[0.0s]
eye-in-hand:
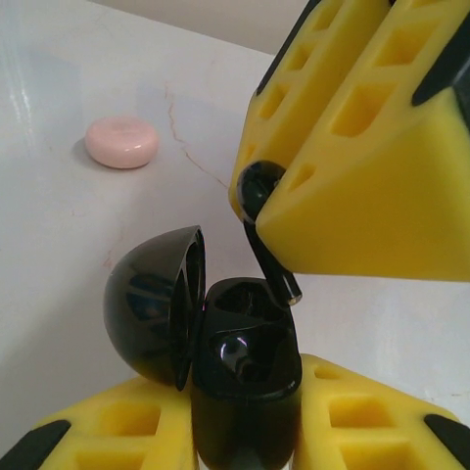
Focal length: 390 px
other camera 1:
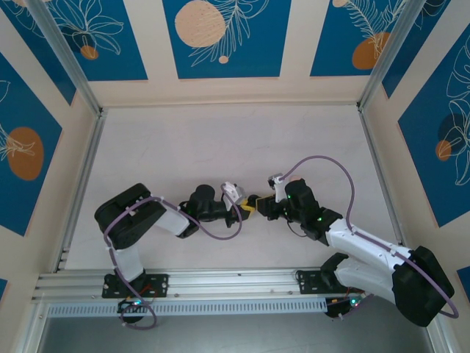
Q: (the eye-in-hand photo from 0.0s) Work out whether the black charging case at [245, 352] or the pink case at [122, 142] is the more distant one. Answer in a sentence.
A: The more distant is the pink case.
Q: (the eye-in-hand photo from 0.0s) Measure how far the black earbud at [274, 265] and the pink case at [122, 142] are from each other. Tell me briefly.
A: 21.0 centimeters or so.
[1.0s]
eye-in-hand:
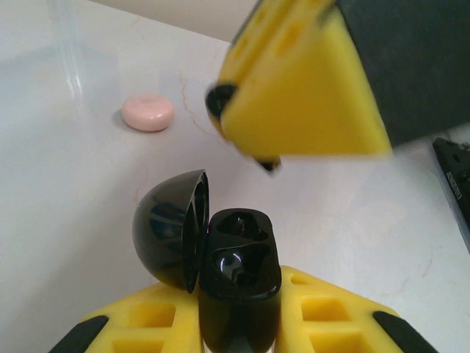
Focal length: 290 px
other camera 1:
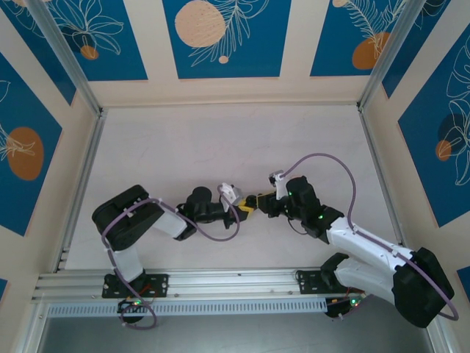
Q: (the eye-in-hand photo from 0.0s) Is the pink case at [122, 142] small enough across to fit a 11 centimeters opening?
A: Yes
